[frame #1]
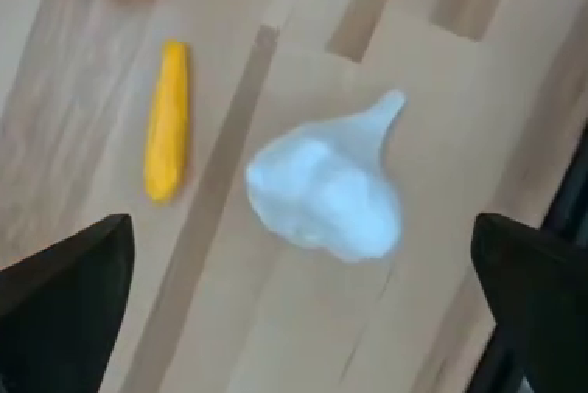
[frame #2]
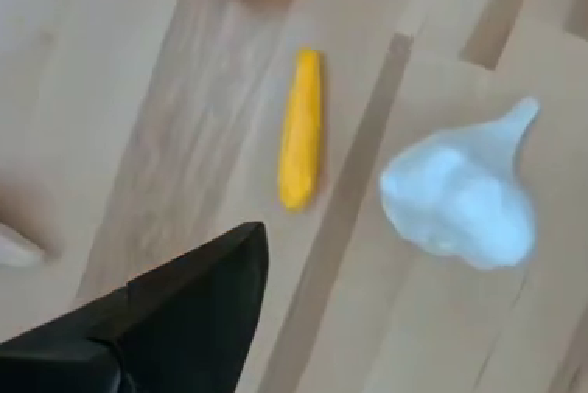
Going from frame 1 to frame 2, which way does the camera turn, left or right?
Left
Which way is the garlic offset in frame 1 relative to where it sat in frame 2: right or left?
Left
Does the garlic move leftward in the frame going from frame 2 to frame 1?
Yes
